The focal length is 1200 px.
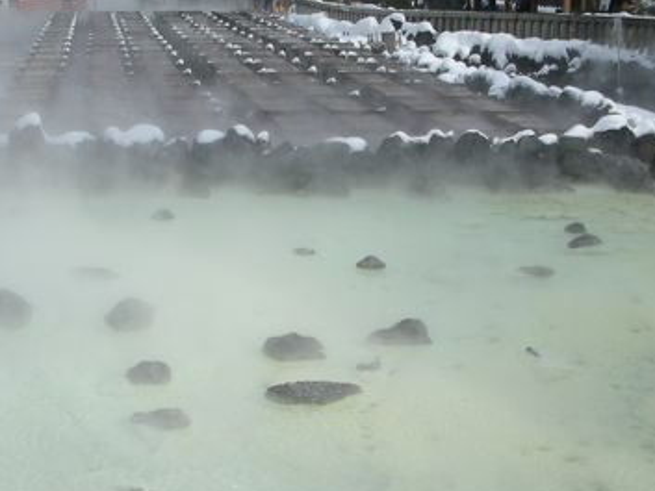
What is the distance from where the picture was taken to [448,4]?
3463 centimetres

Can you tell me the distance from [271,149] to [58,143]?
1848 millimetres

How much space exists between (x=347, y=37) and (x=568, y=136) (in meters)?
15.0

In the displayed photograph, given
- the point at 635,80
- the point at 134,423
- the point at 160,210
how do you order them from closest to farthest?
the point at 134,423 → the point at 160,210 → the point at 635,80

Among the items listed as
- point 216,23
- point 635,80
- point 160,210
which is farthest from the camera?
point 216,23

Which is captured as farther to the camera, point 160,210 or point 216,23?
point 216,23

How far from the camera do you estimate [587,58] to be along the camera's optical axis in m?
19.6

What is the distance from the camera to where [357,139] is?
35.2 ft

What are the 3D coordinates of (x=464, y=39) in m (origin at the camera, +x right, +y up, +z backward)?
(2.52, 3.80, -22.78)

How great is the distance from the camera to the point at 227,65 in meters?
19.4

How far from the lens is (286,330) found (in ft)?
21.3

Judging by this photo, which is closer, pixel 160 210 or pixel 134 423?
pixel 134 423

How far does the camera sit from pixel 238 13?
123ft

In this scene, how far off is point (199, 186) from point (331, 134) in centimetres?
221

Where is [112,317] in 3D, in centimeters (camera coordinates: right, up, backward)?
(-116, -39, -641)

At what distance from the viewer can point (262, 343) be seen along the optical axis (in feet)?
20.5

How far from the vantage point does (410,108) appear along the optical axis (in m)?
13.4

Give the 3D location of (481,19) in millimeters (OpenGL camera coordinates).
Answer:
(2927, 4324, -23639)

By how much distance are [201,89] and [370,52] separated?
21.8 ft

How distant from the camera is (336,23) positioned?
28241mm

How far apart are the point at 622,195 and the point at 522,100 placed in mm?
4347

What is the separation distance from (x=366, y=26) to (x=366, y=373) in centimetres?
2066
